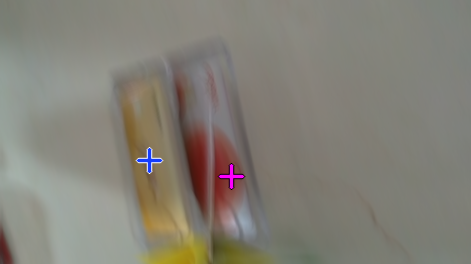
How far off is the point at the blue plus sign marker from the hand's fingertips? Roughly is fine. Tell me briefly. Looks like 106 millimeters.
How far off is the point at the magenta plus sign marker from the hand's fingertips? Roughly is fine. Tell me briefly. About 75 millimeters straight-line.
